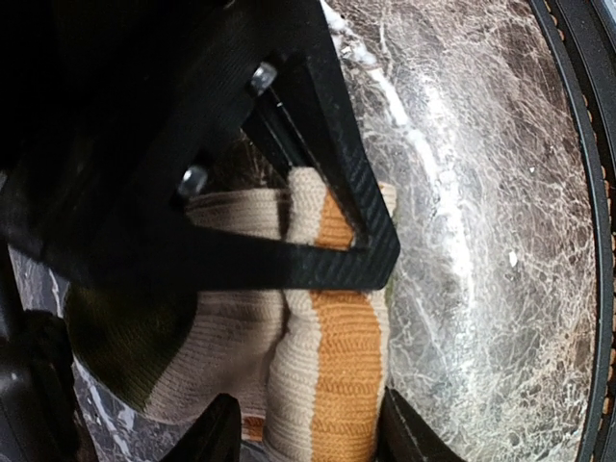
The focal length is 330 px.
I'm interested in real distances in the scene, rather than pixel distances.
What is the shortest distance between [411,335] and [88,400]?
0.488 ft

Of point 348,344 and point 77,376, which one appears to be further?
point 77,376

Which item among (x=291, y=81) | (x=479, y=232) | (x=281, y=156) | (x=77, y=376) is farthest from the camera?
(x=77, y=376)

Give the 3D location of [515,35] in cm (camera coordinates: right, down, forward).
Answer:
(9.1, -8.3, 10.1)

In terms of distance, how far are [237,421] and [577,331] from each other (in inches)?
5.08

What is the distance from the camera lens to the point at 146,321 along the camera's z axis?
9.5 centimetres

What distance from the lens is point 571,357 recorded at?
0.094 m

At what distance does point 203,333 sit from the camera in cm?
9.4

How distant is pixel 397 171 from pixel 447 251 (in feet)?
0.104

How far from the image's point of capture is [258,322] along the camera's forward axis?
91 mm

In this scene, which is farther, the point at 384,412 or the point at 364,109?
the point at 364,109

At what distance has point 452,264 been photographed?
10.3cm

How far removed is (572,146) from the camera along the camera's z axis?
0.097 meters

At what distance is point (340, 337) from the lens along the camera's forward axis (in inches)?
3.09

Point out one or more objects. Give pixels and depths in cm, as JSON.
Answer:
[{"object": "striped sock", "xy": [327, 385], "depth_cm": 7.5}, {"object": "table", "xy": [472, 241], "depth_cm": 10.3}]

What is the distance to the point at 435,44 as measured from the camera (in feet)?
0.349

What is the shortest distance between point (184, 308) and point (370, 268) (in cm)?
5.9

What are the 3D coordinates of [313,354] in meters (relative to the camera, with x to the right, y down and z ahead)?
(0.003, 0.030, 0.077)
